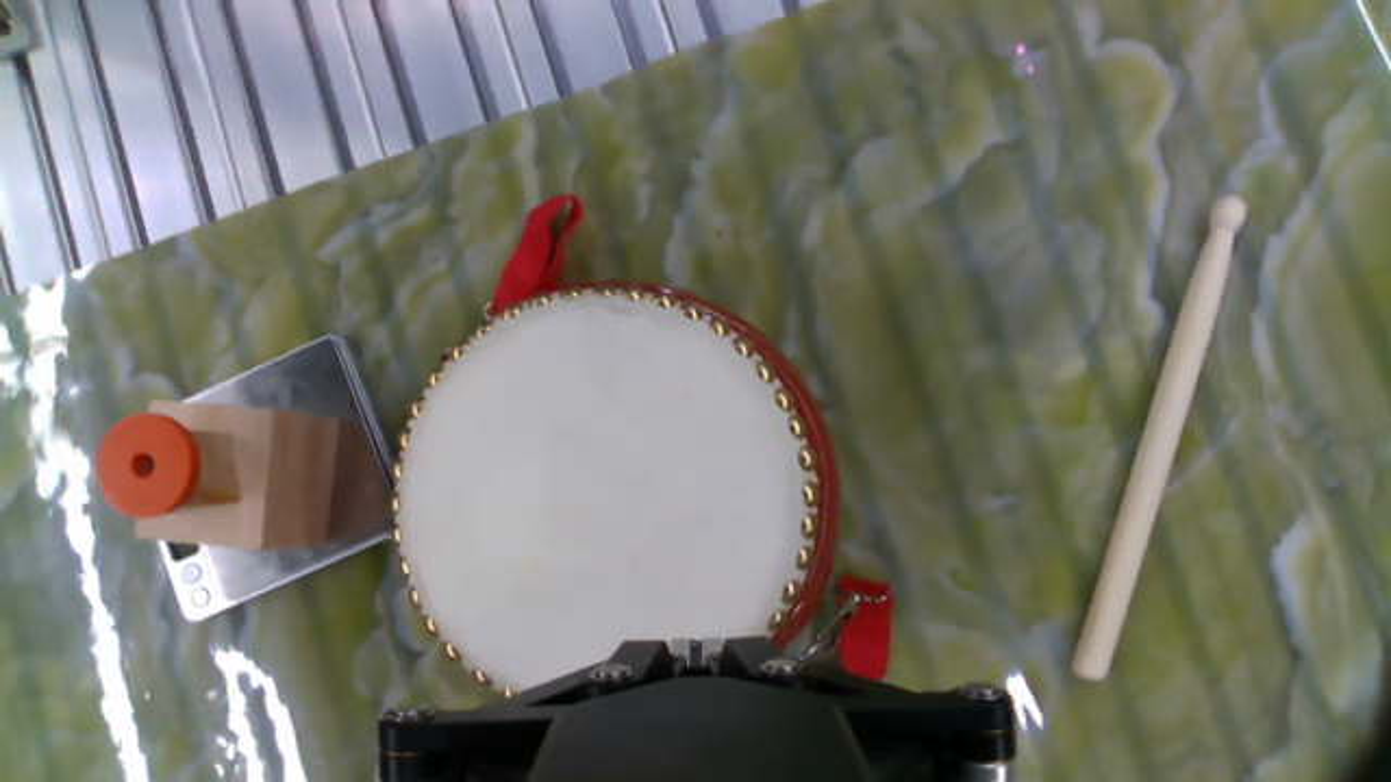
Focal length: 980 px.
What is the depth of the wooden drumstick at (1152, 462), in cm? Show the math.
Actual span: about 22.7 cm
Edges: (1087, 678), (1234, 196)
Apparent span = sqrt((1234 - 1087)^2 + (678 - 196)^2) = 504 px
Distance from the camera = focal length * actual span / apparent span = 980 * 22.7 / 504 = 44.1 cm
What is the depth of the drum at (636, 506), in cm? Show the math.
Actual span: about 17.5 cm
Edges: (431, 380), (812, 615)
Apparent span = sqrt((812 - 431)^2 + (615 - 380)^2) = 448 px
Distance from the camera = focal length * actual span / apparent span = 980 * 17.5 / 448 = 38.3 cm
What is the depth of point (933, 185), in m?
0.47
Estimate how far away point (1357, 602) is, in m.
0.44
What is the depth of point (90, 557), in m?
0.51
